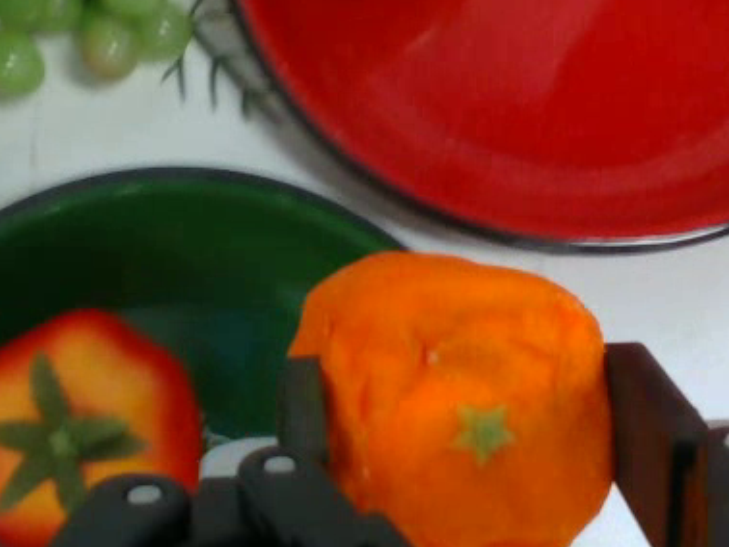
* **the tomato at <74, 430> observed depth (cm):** 31.2
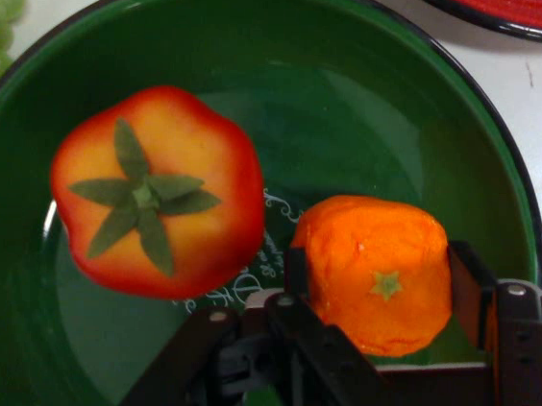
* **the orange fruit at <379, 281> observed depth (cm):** 18.3
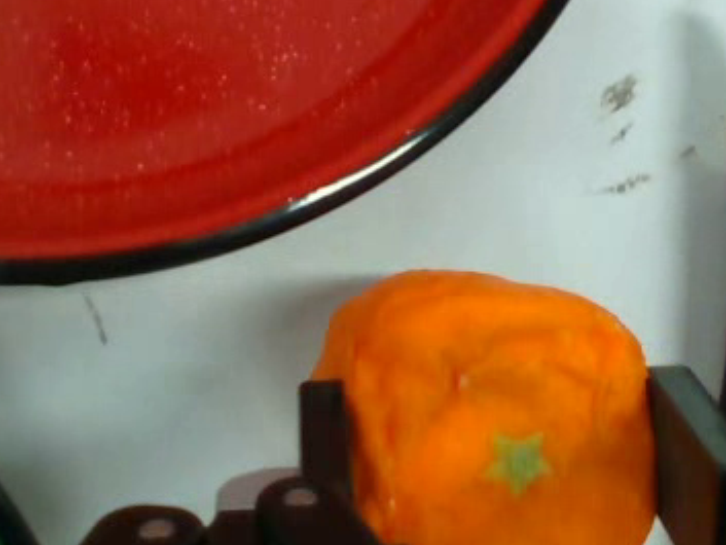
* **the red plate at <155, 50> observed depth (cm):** 25.7
